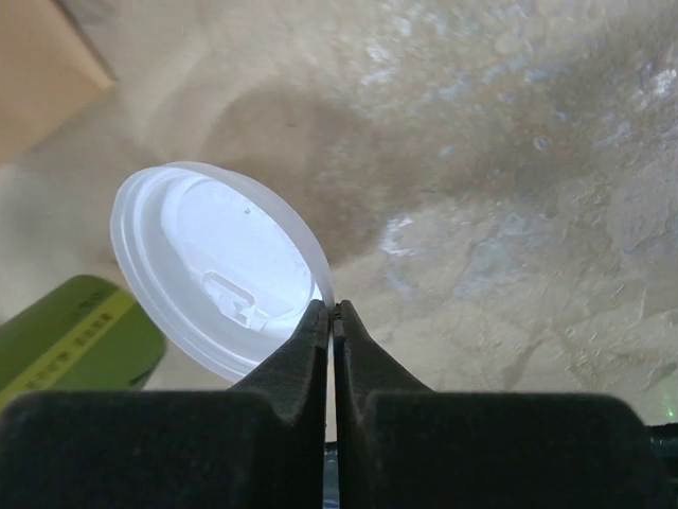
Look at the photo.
Q: Measure how far the paper cup located at <53, 345> and the white plastic lid located at <212, 265> are from each other. Answer in cm. Number only.
A: 9.1
Q: the depth at the spot at <211, 194> (cm)? Number only.
A: 15.1
Q: I'd like the distance from the camera to the paper cup located at <53, 345>. Answer in cm. Number only.
A: 19.9
Q: Farther one, the mottled beige table located at <567, 191> or the white plastic lid located at <212, 265>?
A: white plastic lid
Q: what is distance of the spot at <91, 167> to the camera
Answer in cm. Number only.
A: 20.7
Q: What is the distance between the camera and the spot at <105, 64> (cm)? Number only.
A: 16.9
